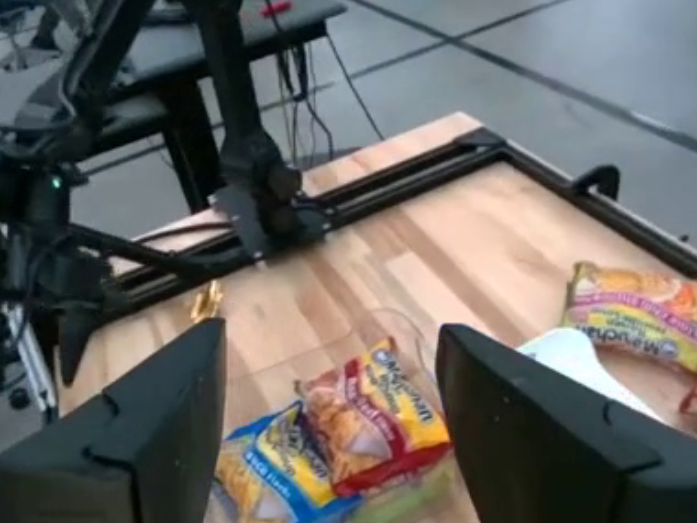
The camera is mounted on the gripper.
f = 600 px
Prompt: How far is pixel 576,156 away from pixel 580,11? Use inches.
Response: About 62 inches.

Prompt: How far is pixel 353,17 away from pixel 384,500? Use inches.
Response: About 162 inches.

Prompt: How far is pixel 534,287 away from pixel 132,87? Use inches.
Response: About 36 inches.

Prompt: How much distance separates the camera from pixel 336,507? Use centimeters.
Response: About 51 centimeters.

